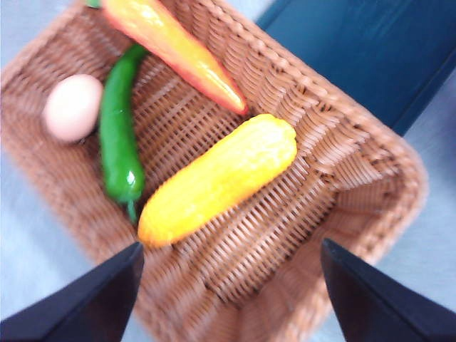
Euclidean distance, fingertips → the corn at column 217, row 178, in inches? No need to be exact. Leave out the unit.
4
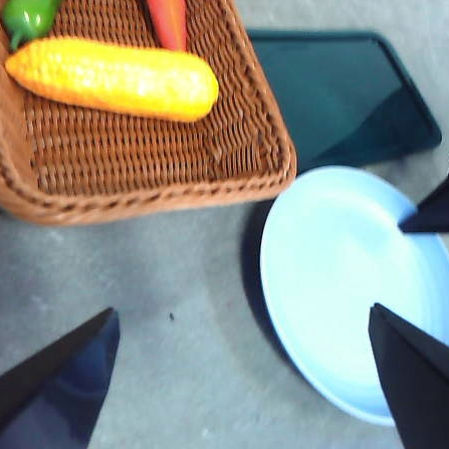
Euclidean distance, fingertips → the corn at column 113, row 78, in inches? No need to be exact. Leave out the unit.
9
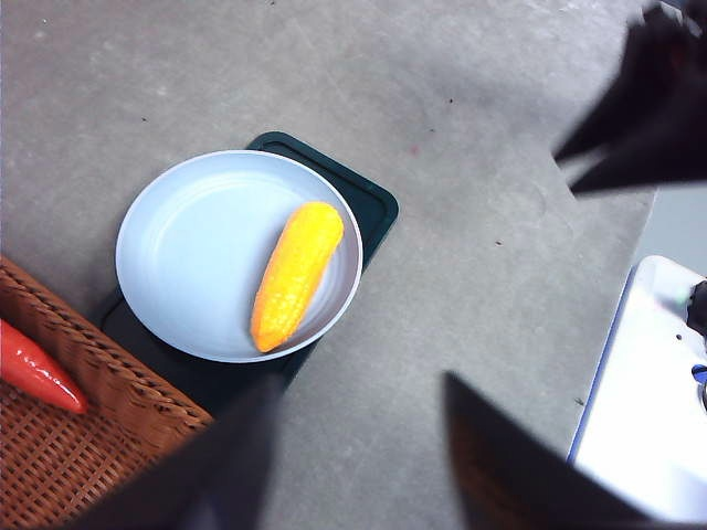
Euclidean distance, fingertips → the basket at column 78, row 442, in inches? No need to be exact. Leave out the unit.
13
